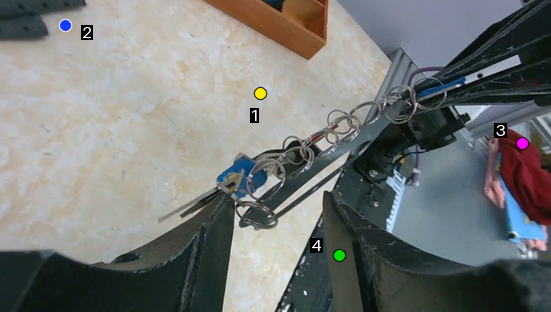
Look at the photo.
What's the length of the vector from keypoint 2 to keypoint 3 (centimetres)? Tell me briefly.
A string stretched from keypoint 2 to keypoint 3 would measure 97.4 cm.

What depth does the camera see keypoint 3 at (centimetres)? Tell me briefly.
The distance from the camera to keypoint 3 is 77.5 cm.

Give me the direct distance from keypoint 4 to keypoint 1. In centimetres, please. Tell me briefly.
Taking depth into account, keypoint 4 and keypoint 1 are 38.8 cm apart.

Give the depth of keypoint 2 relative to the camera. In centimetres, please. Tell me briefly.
Relative to the camera, keypoint 2 sits at a depth of 34.4 cm.

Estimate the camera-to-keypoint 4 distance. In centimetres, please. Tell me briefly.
Along the camera's viewing axis, keypoint 4 is 10.2 cm out.

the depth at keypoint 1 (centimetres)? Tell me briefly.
The distance between the lens and keypoint 1 is 46.6 cm.

